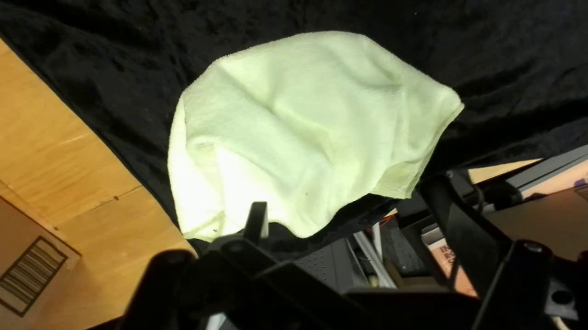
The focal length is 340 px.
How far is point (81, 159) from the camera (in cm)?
32.4
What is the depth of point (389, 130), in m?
0.27
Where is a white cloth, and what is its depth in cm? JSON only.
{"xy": [311, 119], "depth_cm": 25.7}
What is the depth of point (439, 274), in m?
0.90
